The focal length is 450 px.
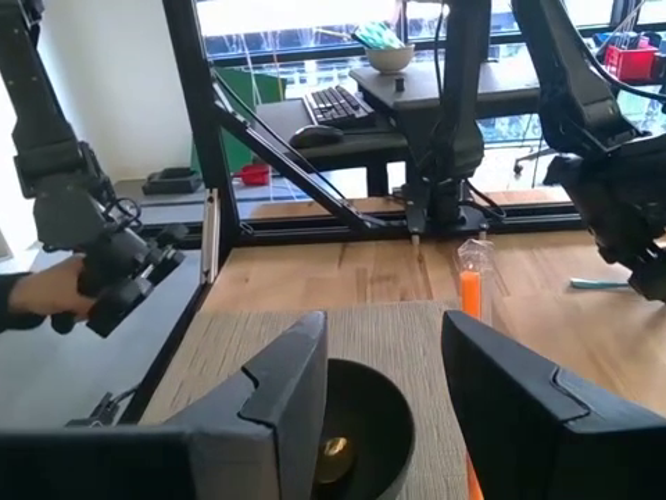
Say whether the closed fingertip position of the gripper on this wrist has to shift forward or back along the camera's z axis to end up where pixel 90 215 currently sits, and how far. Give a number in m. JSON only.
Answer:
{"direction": "forward", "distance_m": 0.313}

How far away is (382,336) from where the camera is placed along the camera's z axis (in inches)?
21.14

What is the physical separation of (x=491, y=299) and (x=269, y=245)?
15.03 inches

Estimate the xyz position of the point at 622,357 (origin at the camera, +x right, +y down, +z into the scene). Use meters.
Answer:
(0.310, 0.115, 0.465)

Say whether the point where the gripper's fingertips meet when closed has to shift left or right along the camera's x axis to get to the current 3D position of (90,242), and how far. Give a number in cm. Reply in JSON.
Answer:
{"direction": "left", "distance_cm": 24.0}

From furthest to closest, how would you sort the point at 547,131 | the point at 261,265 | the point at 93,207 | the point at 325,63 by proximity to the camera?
1. the point at 325,63
2. the point at 261,265
3. the point at 547,131
4. the point at 93,207

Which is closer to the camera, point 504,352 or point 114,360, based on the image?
point 504,352

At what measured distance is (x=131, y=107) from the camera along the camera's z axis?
138.56 inches

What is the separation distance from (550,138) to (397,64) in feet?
3.27

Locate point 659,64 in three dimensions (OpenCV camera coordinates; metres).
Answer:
(1.534, -0.871, 2.032)

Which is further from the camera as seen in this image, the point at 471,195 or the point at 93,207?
the point at 471,195

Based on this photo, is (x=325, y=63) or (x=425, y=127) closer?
(x=425, y=127)

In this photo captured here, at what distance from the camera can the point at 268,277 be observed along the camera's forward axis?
0.69m

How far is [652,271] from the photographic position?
471 mm

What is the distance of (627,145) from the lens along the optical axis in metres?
0.44

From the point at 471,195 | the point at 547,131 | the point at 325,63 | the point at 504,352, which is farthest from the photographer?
the point at 325,63

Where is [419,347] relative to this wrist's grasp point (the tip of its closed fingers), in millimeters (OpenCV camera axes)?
(86, 94, 404)

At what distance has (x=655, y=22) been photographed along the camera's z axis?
2.95m

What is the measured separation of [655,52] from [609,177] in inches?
84.25

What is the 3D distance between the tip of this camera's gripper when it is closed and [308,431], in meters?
0.04

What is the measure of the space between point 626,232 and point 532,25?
0.829 ft

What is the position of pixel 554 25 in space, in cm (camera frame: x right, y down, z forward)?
(23.6, -24.0, 46.8)

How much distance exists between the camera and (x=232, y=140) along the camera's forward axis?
0.70m

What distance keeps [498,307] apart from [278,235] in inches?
15.11

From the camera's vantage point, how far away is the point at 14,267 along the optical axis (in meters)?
2.88

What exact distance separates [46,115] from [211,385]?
30.8cm

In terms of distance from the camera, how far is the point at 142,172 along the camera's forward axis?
3.75 meters
